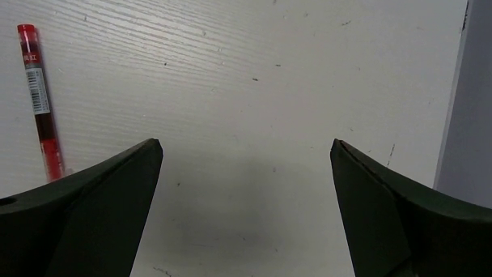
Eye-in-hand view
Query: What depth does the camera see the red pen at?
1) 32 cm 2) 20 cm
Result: 2
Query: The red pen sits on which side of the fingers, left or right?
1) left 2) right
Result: 1
